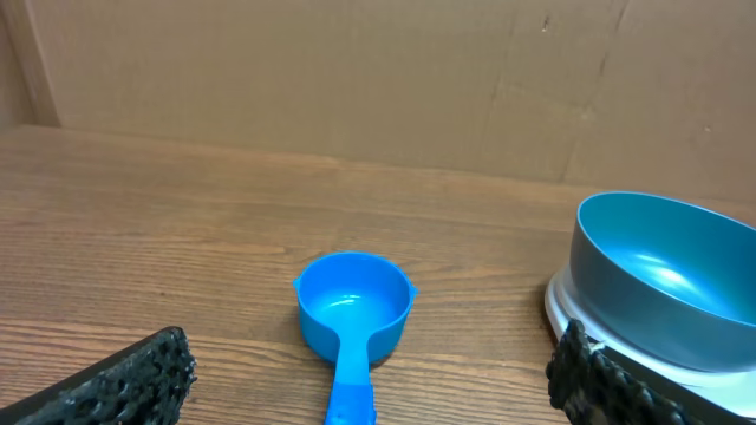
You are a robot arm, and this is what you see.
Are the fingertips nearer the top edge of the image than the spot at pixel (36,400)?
Yes.
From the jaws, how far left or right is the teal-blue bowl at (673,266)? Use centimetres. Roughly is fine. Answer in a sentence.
To be in line with the teal-blue bowl at (673,266), the fingertips should slide 27 cm to the right.
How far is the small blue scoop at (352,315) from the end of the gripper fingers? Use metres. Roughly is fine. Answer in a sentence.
Measured at the fingertips, my distance to the small blue scoop at (352,315) is 0.23 m.
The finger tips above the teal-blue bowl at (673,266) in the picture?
No.
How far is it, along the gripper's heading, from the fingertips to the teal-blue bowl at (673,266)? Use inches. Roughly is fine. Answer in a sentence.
Depth-wise, along the approach, the teal-blue bowl at (673,266) lies in front of the fingers by 9 in.
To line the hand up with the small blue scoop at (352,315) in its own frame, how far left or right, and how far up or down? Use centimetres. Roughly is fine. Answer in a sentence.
In the gripper's frame, pointing the fingers straight at the small blue scoop at (352,315) calls for a shift of 2 cm to the left and 15 cm down.
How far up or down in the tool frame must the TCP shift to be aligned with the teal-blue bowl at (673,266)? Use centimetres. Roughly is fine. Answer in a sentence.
For the arm to point straight at the teal-blue bowl at (673,266), its up/down shift in gripper coordinates is 13 cm down.
